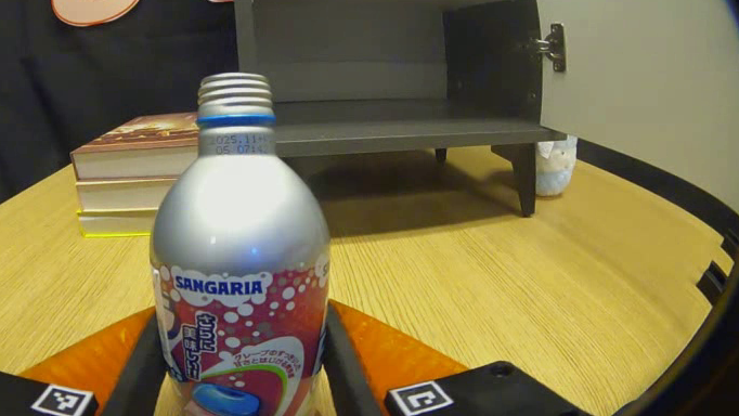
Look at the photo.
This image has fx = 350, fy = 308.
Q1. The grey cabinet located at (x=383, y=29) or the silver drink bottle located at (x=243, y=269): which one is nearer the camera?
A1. silver drink bottle

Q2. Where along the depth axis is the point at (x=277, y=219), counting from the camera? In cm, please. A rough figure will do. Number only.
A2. 10

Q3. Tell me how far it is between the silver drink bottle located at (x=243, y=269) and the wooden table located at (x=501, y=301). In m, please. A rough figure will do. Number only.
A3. 0.28

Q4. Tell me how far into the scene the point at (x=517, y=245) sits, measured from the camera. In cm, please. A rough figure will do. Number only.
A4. 40

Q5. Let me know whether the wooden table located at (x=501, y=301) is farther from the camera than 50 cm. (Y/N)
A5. N.

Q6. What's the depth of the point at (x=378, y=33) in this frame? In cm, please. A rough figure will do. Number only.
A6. 54

